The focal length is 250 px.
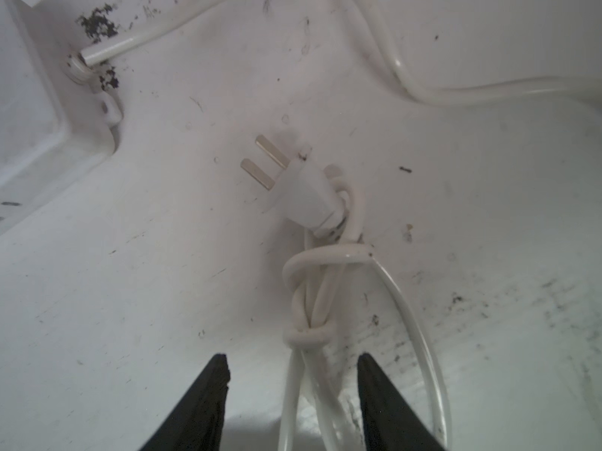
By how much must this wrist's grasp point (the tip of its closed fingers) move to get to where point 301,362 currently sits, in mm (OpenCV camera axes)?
(4, 12, 27)

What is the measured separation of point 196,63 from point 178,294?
0.114 m

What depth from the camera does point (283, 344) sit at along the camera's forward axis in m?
0.123

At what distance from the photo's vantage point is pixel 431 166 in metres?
0.118

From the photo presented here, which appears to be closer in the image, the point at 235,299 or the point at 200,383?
the point at 200,383

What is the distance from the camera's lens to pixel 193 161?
5.10 inches

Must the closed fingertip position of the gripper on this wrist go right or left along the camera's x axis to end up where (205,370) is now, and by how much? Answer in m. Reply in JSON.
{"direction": "left", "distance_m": 0.027}

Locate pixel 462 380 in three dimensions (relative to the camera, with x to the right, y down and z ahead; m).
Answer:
(0.071, 0.064, 0.115)

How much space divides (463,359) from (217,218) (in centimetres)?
12.9

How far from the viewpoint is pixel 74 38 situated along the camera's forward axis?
0.452 feet

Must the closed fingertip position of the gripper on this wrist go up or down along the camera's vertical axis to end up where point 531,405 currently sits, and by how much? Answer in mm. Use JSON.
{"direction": "down", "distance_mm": 22}

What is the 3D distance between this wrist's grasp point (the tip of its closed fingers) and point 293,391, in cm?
3.7

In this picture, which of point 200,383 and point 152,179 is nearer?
point 200,383

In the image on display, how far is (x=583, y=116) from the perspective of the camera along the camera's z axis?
0.112 meters

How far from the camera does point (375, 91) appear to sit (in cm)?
12.1

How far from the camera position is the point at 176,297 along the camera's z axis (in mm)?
129

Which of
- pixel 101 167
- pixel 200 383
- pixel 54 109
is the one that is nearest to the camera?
pixel 200 383

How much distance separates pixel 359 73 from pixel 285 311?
11.4cm

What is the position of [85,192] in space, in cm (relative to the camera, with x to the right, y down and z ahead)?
(-11.9, -1.7, 13.5)

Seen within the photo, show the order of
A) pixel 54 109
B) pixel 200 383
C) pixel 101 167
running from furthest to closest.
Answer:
pixel 101 167 > pixel 54 109 > pixel 200 383

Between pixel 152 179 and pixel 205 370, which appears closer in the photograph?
pixel 205 370

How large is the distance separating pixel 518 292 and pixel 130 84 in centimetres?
21.3

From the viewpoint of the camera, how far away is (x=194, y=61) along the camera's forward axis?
0.131m

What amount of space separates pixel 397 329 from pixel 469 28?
0.438ft

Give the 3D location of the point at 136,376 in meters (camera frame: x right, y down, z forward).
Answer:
(-0.085, 0.074, 0.130)

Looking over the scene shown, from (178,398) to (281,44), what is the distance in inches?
6.92

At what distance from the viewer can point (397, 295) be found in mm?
117
